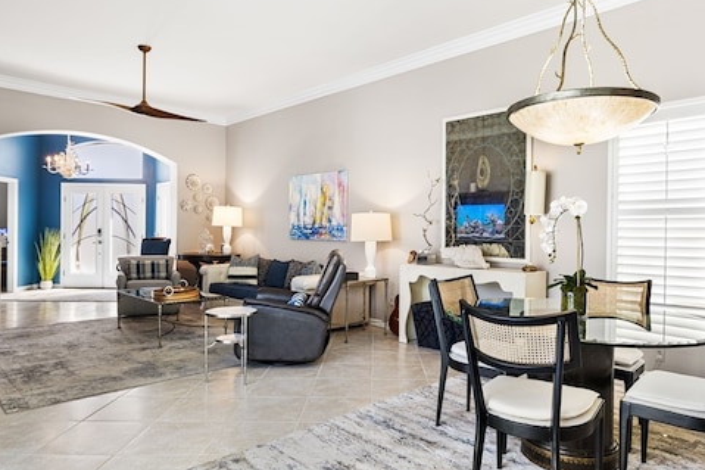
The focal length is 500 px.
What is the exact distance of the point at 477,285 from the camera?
4.82m

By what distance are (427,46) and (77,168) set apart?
775 cm

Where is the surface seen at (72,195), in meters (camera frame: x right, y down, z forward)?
(-5.69, -0.81, 10.52)

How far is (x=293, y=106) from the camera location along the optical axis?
752 cm

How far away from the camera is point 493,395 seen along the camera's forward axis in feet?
7.29

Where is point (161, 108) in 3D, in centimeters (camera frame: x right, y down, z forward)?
(-306, -203, 821)

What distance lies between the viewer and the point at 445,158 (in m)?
5.33

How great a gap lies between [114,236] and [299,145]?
5421 mm

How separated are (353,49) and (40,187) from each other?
26.5ft

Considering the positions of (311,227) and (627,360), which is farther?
(311,227)

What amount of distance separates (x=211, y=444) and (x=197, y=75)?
16.7 ft

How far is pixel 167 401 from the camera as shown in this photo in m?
3.58

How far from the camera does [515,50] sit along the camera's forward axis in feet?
15.4

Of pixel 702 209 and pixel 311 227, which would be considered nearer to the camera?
pixel 702 209

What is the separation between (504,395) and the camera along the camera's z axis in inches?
86.8

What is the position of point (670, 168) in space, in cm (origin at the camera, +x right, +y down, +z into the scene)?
(242, -50, 371)

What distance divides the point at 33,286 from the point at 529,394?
34.5 ft

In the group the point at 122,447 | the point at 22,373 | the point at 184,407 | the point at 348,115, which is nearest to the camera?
the point at 122,447

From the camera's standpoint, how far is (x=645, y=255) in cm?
386

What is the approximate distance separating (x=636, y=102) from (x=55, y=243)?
1065 cm

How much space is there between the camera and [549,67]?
4385 millimetres

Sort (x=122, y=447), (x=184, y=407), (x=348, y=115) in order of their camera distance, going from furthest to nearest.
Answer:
(x=348, y=115) > (x=184, y=407) > (x=122, y=447)

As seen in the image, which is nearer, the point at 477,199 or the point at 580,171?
the point at 580,171
